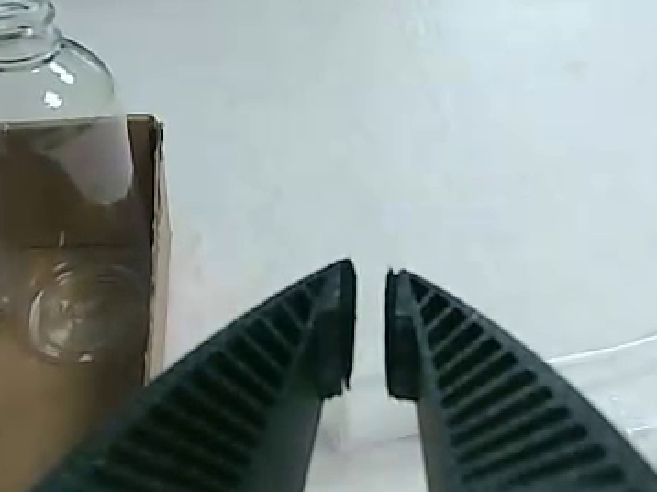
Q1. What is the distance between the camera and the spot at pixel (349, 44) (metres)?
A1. Close to 0.396 metres.

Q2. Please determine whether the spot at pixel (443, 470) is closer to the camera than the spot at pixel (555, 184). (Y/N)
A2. Y.

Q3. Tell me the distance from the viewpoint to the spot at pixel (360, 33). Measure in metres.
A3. Roughly 0.403 metres.

